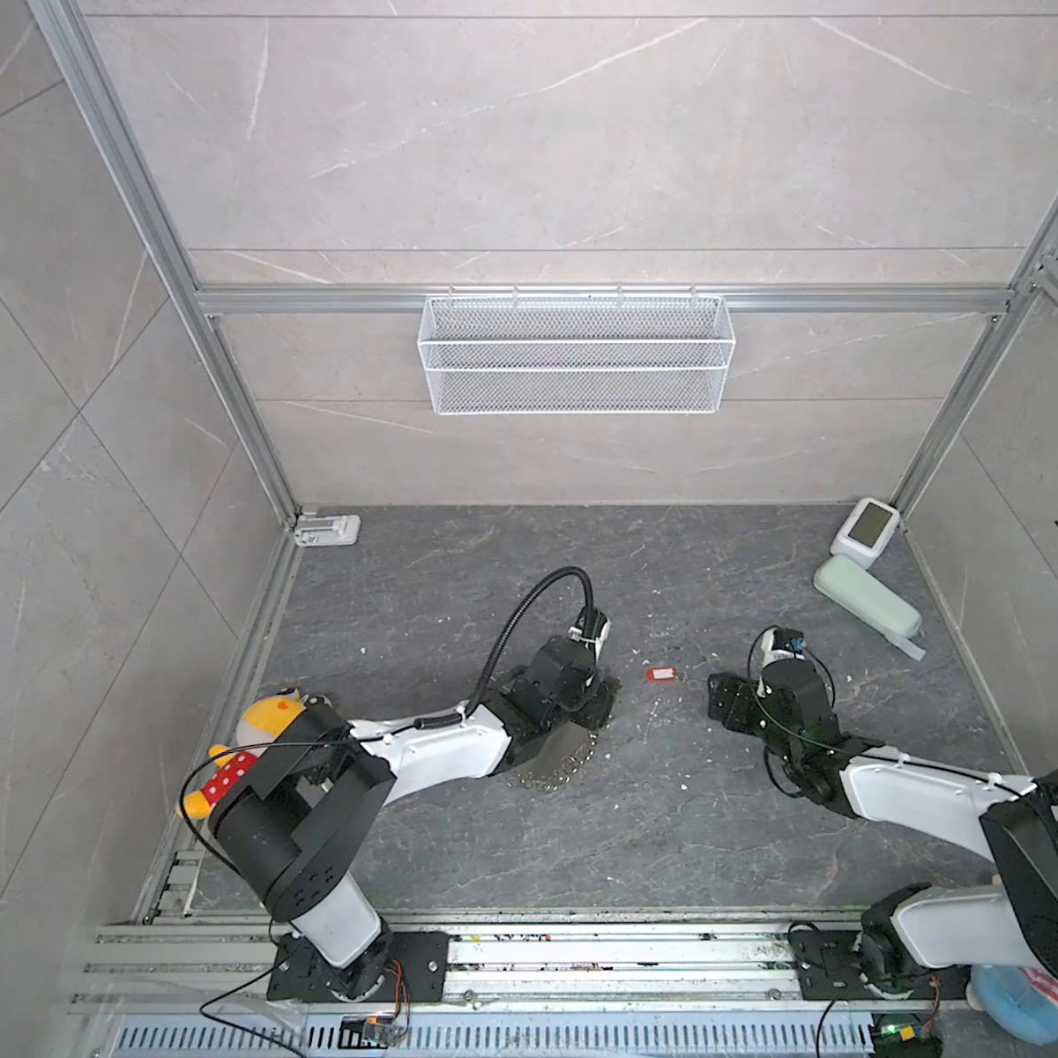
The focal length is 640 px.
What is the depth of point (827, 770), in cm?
66.2
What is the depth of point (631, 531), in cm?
120.6
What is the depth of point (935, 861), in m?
0.829
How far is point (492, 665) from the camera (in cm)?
66.3
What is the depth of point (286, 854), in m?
0.448
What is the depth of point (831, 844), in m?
0.845
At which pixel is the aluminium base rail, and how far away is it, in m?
(711, 991), 0.741 m
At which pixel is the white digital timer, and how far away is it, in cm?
(865, 532), 114.2 cm
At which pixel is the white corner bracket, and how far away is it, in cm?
(314, 529), 117.7 cm
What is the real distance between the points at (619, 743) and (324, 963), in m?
0.459
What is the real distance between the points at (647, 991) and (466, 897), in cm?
23.9
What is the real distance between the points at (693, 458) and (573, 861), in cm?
72.3
